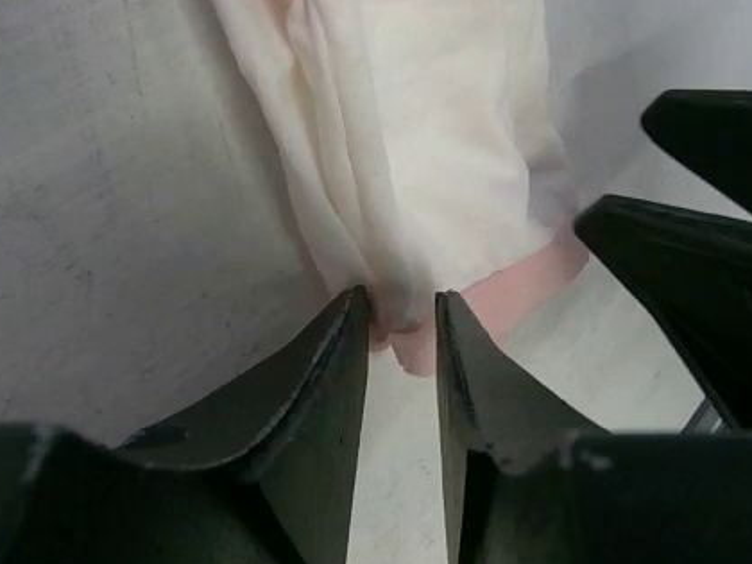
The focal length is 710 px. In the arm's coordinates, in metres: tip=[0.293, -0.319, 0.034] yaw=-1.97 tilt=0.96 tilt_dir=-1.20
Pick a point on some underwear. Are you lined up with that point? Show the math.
Underwear: at (414, 52)
Where the gripper would land if it went straight down: (396, 299)
Error right in the image ~ 0.008 m
Error up in the image ~ 0.051 m
Image right, in the arm's axes = (cos(yaw), sin(yaw)) = (cos(-1.97), sin(-1.97)) = (-0.389, -0.921)
Image up, in the arm's axes = (-sin(yaw), cos(yaw)) = (0.921, -0.389)
Move = error right * image right + error up * image up = 0.008 * (-0.389, -0.921) + 0.051 * (0.921, -0.389) = (0.044, -0.027) m
New position = tip + move = (0.293, -0.319) + (0.044, -0.027) = (0.337, -0.346) m
Length of the move = sqrt(0.044**2 + (-0.027)**2) = 0.052 m
Lined up (within 0.02 m)? 0.052 >= 0.02, so no
